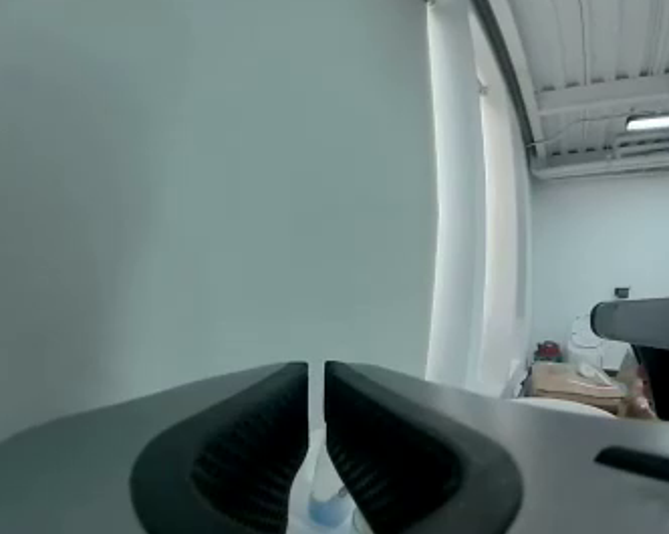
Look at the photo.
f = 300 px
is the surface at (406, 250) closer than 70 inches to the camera Yes
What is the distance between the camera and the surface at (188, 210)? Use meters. Around 0.467 meters
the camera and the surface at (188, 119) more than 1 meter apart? No
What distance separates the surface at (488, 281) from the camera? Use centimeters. Around 220.9 centimeters
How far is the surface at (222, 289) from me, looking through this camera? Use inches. Around 21.1 inches
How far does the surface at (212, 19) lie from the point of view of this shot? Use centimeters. Around 44.0 centimeters
